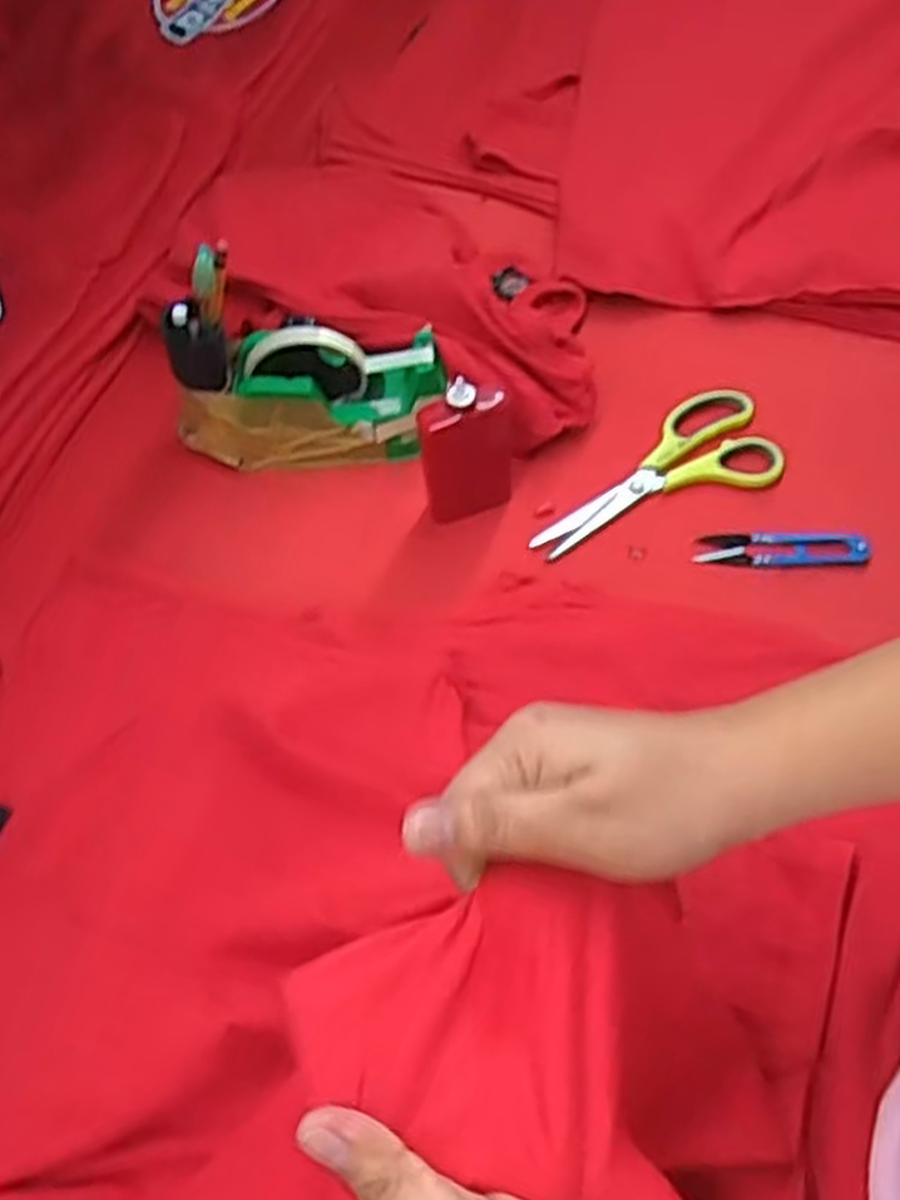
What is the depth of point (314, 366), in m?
0.629
